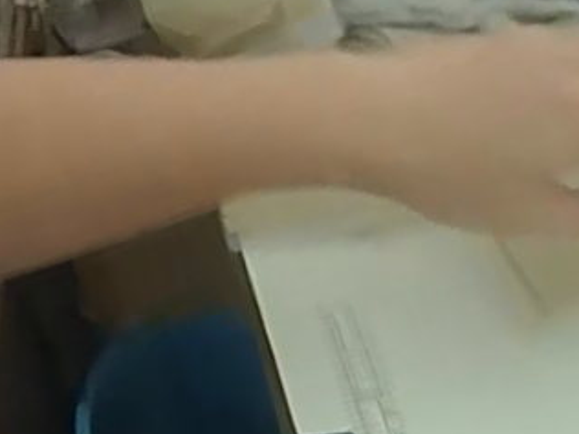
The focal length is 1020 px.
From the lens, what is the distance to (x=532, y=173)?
0.377m

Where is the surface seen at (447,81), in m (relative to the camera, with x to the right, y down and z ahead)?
(0.055, -0.048, 0.372)

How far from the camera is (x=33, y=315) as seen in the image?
90.1cm

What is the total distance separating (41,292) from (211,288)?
195mm

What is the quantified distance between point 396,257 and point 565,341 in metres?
0.085

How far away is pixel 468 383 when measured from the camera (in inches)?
19.52

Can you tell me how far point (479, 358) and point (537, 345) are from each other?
0.027 metres

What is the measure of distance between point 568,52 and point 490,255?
0.145m

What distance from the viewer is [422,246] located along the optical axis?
1.681 feet

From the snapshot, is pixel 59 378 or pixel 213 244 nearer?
pixel 213 244

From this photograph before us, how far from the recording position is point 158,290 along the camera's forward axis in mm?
790

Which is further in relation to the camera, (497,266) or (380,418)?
(497,266)

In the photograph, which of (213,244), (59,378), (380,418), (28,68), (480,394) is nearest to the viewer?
(28,68)

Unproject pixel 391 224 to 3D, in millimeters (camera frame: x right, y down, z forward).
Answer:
(49, 3, 517)

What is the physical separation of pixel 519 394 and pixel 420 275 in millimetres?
70

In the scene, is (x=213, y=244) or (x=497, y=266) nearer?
(x=497, y=266)

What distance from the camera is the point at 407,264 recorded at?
0.511m

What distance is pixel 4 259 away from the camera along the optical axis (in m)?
0.379

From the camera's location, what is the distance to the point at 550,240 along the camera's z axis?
50.8 centimetres

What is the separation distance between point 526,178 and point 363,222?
5.85 inches

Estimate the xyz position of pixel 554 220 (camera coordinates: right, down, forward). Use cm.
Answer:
(9.7, 0.1, 39.6)

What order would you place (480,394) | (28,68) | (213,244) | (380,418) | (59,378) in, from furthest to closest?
1. (59,378)
2. (213,244)
3. (480,394)
4. (380,418)
5. (28,68)

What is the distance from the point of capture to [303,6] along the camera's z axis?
19.37 inches
